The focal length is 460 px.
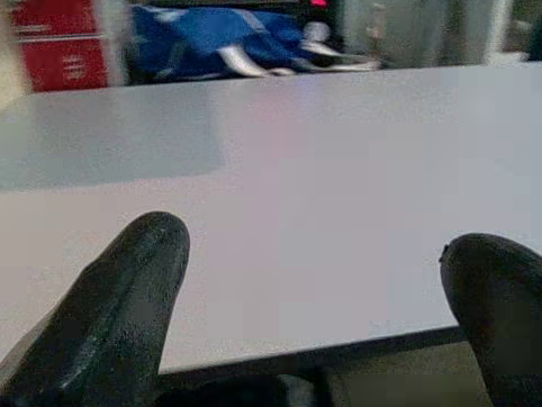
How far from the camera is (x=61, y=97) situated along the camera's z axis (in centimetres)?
78.4

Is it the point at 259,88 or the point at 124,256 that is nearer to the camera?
the point at 124,256

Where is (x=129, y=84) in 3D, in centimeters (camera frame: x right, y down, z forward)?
(-29.1, -24.6, 95.7)

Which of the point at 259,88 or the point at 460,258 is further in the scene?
the point at 259,88

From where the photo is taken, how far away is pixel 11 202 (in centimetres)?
40.9

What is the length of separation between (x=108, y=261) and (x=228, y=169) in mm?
386

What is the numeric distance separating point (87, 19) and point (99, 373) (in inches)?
33.88

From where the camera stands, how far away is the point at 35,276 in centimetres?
30.6

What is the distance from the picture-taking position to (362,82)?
2.683 feet

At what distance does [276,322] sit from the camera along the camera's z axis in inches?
10.07

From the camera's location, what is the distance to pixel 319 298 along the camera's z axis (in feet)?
0.894

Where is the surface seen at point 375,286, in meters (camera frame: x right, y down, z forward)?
(0.065, 0.051, 0.280)

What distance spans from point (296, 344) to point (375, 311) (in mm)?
52

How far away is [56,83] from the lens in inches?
32.50

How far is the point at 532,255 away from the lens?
0.079m

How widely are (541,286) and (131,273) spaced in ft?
0.217

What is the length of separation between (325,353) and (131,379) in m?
0.180

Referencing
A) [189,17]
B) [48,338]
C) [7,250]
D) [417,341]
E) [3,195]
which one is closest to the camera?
[48,338]

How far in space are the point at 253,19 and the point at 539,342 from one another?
3.193ft

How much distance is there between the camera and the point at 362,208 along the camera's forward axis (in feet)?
1.232

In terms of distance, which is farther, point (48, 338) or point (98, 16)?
point (98, 16)

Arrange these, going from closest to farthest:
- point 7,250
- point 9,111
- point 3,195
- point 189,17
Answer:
point 7,250 → point 3,195 → point 9,111 → point 189,17

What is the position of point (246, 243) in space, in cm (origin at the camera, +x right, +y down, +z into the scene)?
(-1.7, 2.9, 33.1)
